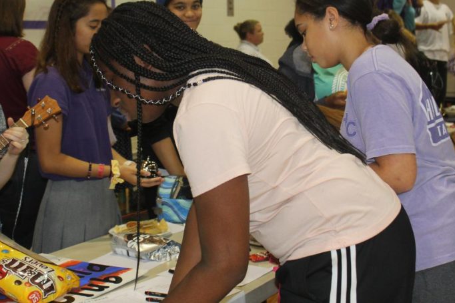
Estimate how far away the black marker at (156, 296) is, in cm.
190.5
